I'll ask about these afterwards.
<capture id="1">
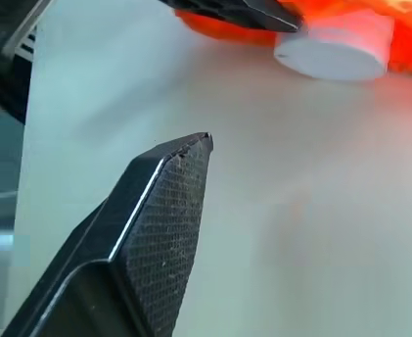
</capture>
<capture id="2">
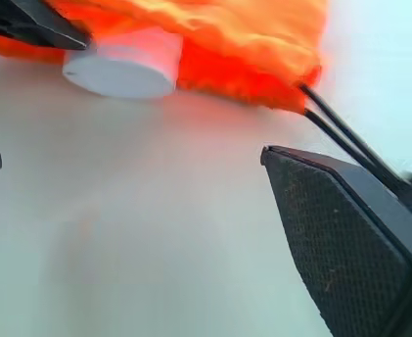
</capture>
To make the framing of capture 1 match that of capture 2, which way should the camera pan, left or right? right
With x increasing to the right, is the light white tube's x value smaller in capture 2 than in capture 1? yes
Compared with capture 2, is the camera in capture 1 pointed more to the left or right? left
